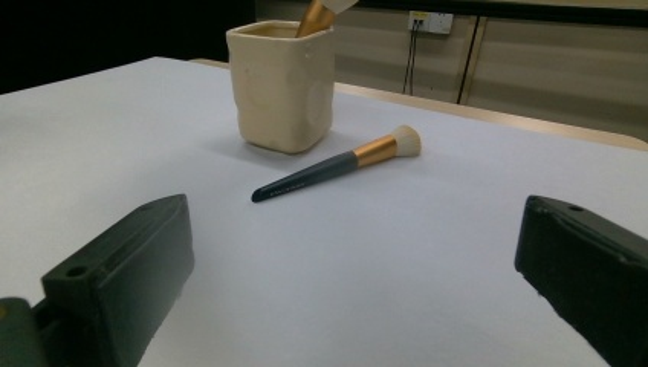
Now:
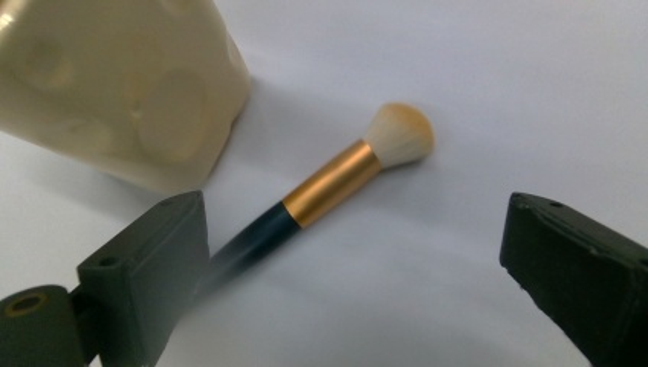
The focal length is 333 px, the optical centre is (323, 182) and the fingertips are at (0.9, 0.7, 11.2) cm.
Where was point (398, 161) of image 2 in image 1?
[404, 153]
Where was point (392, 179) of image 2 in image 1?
[402, 162]
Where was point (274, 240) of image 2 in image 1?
[341, 166]
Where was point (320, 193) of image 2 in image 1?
[371, 150]
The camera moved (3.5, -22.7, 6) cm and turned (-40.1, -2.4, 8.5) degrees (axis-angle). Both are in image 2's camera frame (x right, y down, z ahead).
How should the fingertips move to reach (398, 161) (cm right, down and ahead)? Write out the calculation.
In image 1: (404, 153)
Lens distortion: small
Without the rotation = (404, 153) rotated by (40.1, 2.4, -8.5) degrees = (428, -176)
Parallax in y = -176 - 161 = -337 px
Pixels from centre = -176 - 182 = -358 px
Depth = (focal length * move down - pixels from centre * move ahead) / parallax = (333 * (-22.7) - (-358) * 6) / (-337) = (-7559.1 - (-2148)) / (-337) = -5411.1 / (-337) = 16.1 cm
Right of the camera = (x - centre x) * depth / focal length = (398 - 323) * 16.1 / 333 = 3.6 cm
Down from the camera = (y - centre y) * depth / focal length = (161 - 182) * 16.1 / 333 = -1.0 cm
Offset = (right, down, depth) - fingertips = (3.6, -1.0, 16.1) - (0.9, 0.7, 11.2) = (2.7, -1.7, 4.9) cm
If I closed now, would that point be between the fingertips? no
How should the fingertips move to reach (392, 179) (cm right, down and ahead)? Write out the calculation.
In image 1: (402, 162)
Lens distortion: small
Without the rotation = (402, 162) rotated by (40.1, 2.4, -8.5) degrees = (424, -157)
Parallax in y = -157 - 179 = -336 px
Pixels from centre = -157 - 182 = -339 px
Depth = (focal length * move down - pixels from centre * move ahead) / parallax = (333 * (-22.7) - (-339) * 6) / (-336) = (-7559.1 - (-2034)) / (-336) = -5525.1 / (-336) = 16.4 cm
Right of the camera = (x - centre x) * depth / focal length = (392 - 323) * 16.4 / 333 = 3.4 cm
Down from the camera = (y - centre y) * depth / focal length = (179 - 182) * 16.4 / 333 = -0.1 cm
Offset = (right, down, depth) - fingertips = (3.4, -0.1, 16.4) - (0.9, 0.7, 11.2) = (2.5, -0.8, 5.2) cm
If I closed now, would that point be between the fingertips? no
